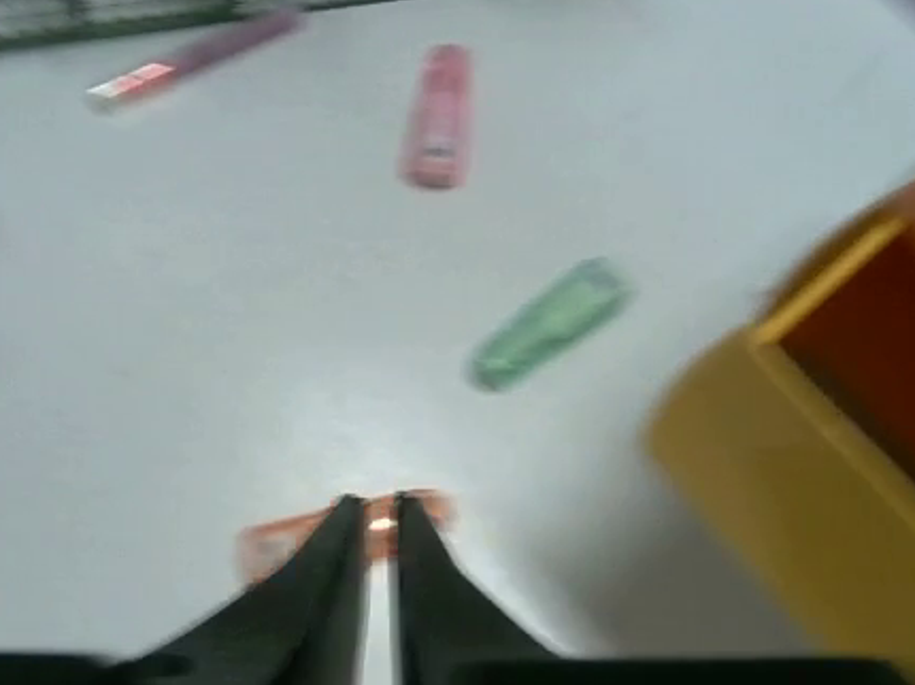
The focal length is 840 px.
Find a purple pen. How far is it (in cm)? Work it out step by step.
Position in the image: (247, 35)
Endpoints: (94, 102), (300, 10)
Size in the image = sqrt((300 - 94)^2 + (102 - 10)^2) = 226 px
Physical size ≈ 11.9 cm
Depth = focal length * physical size / size in the image = 840 * 11.9 / 226 = 44.2 cm
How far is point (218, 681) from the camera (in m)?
0.069
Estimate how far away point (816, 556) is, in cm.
22.7
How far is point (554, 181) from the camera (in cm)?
42.3
